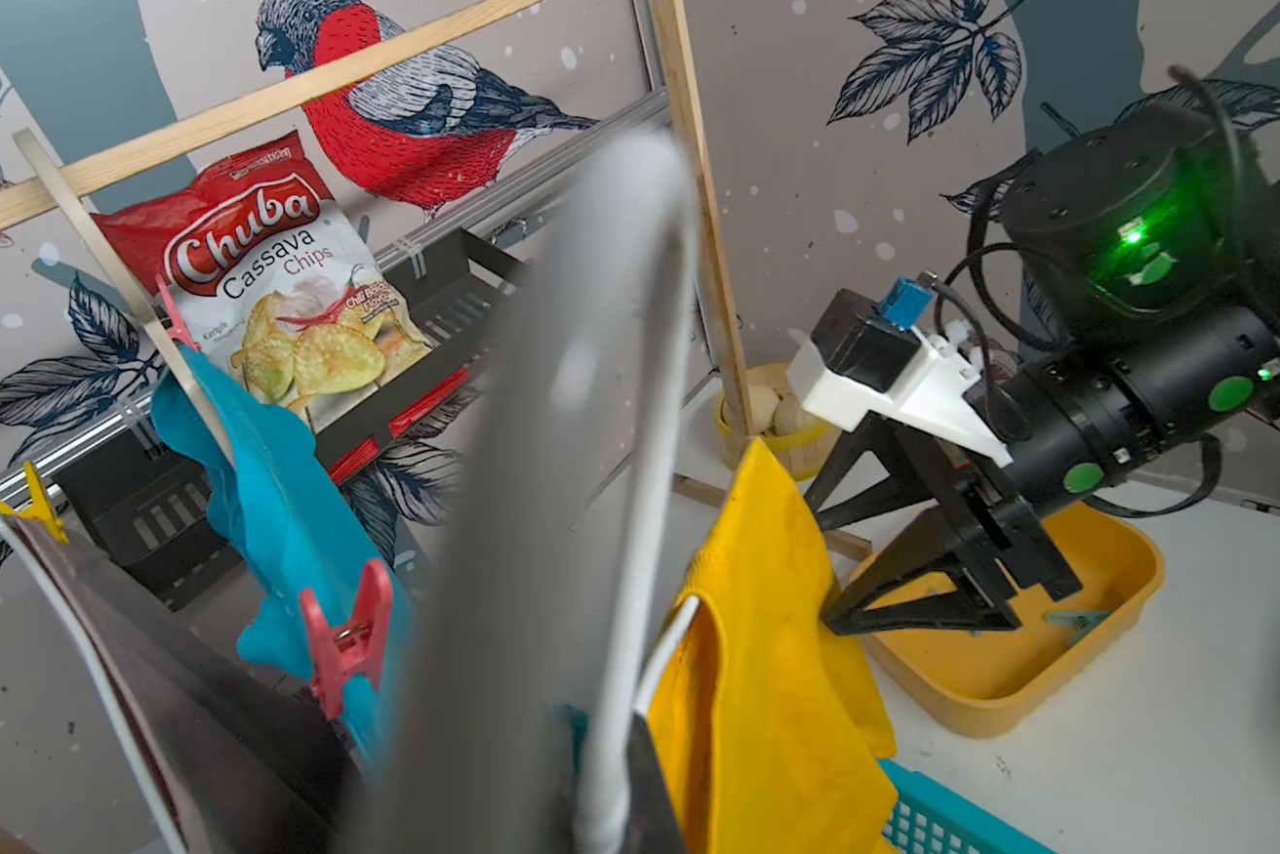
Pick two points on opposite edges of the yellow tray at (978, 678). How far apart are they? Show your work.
Physical size ~ 24.6 cm
Edge pixels: (915, 699), (1152, 543)
Size in the image = sqrt((1152 - 915)**2 + (699 - 543)**2) = 284 px
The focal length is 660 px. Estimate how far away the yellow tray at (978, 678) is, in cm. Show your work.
Depth = focal length * physical size / size in the image = 660 * 24.6 / 284 = 57.2 cm
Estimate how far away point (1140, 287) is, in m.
0.24
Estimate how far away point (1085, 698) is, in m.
0.55
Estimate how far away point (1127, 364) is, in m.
0.27
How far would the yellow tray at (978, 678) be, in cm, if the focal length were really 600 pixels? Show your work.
Depth = focal length * physical size / size in the image = 600 * 24.6 / 284 = 52.0 cm
